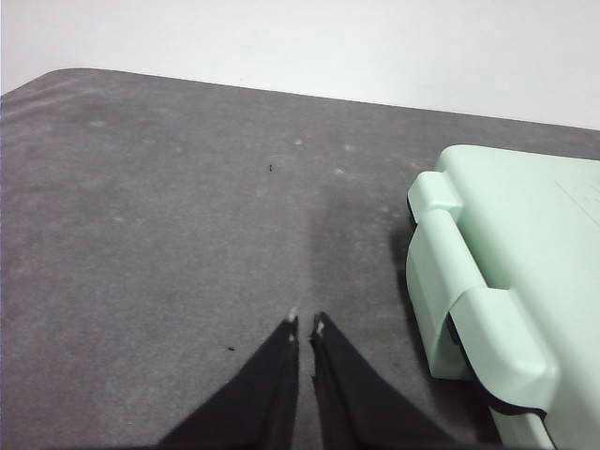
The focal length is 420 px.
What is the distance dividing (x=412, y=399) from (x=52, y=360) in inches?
7.98

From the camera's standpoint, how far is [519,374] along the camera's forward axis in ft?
0.567

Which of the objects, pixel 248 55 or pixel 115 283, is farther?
pixel 248 55

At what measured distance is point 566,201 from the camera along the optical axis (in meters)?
0.272

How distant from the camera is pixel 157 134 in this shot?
19.67 inches

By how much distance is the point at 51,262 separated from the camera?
0.992ft

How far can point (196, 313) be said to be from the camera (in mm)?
279

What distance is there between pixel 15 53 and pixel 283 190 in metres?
0.538

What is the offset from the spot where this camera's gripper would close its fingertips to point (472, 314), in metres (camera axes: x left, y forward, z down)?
(-0.077, 0.079, 0.012)

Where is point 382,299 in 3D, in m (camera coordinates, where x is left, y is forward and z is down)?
(-0.055, 0.309, 0.054)

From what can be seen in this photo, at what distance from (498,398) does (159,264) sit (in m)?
0.234

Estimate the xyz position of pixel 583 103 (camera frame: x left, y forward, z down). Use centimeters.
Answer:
(-45.6, 70.5, -20.1)

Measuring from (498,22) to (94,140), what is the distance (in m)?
0.582

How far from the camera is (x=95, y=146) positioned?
454 mm

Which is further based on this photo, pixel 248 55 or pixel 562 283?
pixel 248 55

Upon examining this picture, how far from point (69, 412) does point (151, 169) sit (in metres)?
0.264

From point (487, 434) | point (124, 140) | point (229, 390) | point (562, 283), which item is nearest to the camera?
point (229, 390)

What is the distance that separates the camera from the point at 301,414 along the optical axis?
0.230 m

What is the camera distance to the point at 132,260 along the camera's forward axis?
314mm

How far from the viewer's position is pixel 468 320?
8.05 inches

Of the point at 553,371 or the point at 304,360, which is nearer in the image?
the point at 553,371

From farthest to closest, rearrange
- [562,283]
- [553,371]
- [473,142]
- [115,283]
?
[473,142] → [115,283] → [562,283] → [553,371]

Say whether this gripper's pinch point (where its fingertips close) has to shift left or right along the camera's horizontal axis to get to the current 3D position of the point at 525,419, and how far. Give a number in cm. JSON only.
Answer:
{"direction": "right", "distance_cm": 9.4}

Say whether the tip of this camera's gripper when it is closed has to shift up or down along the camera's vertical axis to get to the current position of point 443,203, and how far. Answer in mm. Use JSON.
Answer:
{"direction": "up", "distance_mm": 44}

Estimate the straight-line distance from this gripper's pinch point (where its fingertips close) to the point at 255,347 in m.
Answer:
0.150

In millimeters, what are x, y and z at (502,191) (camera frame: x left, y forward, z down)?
(-125, 274, -22)

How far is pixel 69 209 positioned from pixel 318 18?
456mm
